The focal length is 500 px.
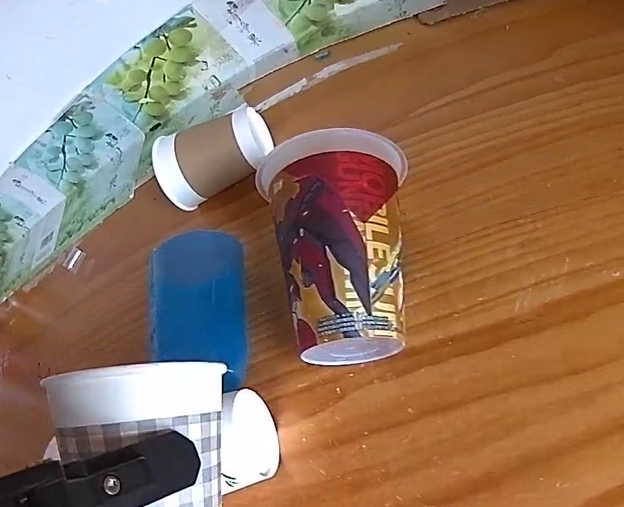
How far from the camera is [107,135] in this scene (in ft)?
1.890

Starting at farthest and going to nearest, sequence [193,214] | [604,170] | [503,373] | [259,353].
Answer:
[193,214] > [259,353] > [604,170] > [503,373]

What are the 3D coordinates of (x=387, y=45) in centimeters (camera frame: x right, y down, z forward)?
(6.3, -19.7, 43.4)

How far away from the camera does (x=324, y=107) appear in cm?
42.6

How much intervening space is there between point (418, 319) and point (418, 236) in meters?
0.057

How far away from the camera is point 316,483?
25.8 cm

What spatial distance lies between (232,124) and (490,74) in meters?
0.198

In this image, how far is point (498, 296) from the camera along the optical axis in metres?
0.262

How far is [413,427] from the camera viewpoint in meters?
0.248

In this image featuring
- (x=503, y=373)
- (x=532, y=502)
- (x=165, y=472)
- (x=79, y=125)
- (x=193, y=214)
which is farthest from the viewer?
(x=79, y=125)

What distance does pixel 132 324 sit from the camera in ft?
1.367

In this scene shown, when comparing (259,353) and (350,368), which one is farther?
(259,353)

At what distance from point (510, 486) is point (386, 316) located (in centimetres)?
10.4

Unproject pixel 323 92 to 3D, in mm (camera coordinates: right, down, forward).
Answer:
(8, -148, 439)

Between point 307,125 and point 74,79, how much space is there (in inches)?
11.39

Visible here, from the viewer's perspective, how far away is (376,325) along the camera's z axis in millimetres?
237

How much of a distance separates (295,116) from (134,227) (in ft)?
0.634

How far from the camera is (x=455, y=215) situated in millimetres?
302

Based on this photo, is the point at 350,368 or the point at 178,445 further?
the point at 350,368

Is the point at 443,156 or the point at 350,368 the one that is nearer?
the point at 350,368

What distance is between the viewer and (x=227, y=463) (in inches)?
9.50

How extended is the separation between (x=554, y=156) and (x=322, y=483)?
247 mm

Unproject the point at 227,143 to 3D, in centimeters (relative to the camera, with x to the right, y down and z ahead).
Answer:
(-6.6, -8.8, 38.4)
